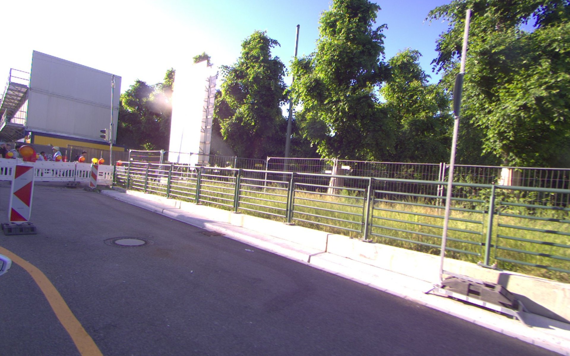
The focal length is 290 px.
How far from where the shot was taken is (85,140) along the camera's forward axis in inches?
965

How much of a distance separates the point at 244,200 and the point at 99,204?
503 cm

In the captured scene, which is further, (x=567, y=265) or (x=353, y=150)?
(x=353, y=150)

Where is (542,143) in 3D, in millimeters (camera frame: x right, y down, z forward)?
(8871, -1415, 10136)

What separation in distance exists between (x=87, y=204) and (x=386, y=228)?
9.44 m

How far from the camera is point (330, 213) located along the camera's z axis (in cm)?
741

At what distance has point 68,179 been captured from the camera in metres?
14.4

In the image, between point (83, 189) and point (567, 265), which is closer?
point (567, 265)

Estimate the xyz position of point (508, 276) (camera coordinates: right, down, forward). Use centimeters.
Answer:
(317, 124, 419)

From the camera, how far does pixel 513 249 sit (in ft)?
16.6

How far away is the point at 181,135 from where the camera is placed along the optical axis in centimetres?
1527

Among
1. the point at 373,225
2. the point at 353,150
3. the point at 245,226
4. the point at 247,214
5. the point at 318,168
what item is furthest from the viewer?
the point at 318,168

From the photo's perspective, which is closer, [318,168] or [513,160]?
[513,160]

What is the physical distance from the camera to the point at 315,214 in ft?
25.2

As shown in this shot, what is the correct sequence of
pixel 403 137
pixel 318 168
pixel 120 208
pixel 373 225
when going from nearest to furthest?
pixel 373 225
pixel 120 208
pixel 403 137
pixel 318 168

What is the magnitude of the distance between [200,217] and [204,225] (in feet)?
3.28

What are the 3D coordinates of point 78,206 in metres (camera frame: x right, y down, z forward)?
(-6.54, 0.62, 9.22)

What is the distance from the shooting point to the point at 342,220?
6116 mm

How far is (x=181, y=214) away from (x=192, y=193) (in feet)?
3.92

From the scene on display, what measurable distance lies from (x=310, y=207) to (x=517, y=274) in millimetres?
3801

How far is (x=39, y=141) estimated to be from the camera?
2027cm

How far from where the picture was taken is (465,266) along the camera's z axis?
4.55 m

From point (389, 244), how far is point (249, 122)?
41.0ft
